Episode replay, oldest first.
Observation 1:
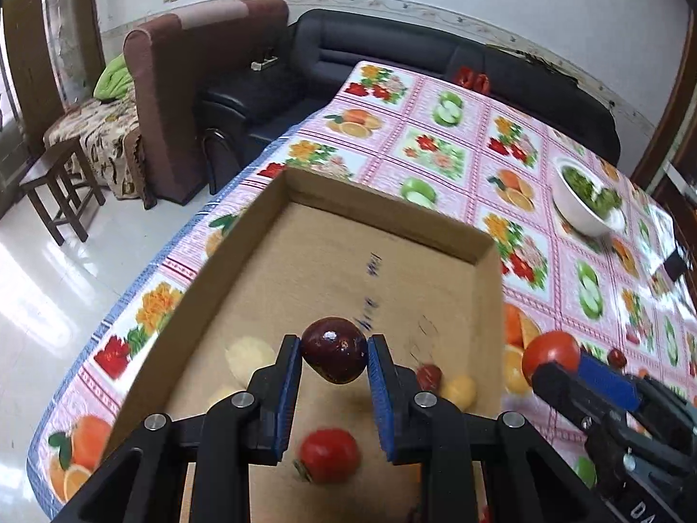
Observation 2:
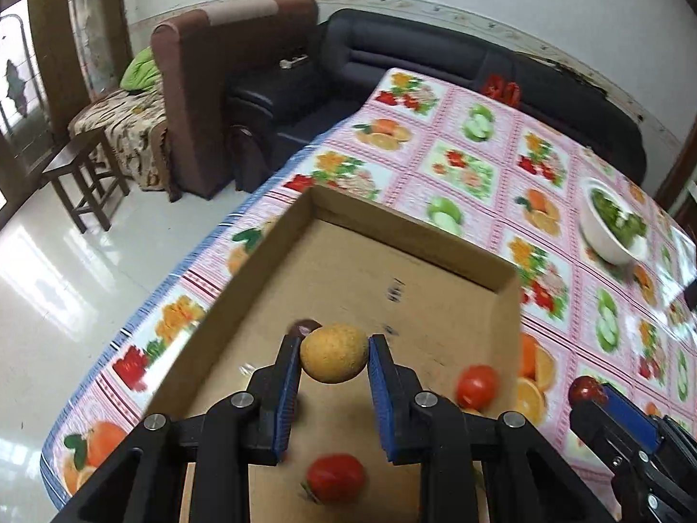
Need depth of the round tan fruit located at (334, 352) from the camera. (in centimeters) Around 10.7 centimetres.
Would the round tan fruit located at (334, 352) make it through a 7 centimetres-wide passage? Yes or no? Yes.
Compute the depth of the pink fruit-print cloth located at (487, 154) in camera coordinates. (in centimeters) Around 37.4 centimetres.
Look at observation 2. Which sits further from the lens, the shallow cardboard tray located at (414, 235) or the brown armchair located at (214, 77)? The brown armchair.
